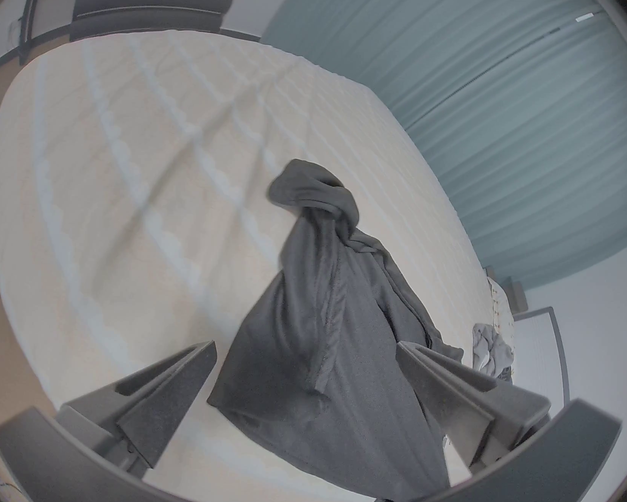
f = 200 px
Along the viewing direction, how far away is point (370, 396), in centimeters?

18.9 cm

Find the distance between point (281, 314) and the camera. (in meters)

0.164 m

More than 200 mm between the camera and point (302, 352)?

no

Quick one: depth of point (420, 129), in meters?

1.131 m

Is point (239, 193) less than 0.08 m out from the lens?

no

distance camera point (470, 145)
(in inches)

39.3 in

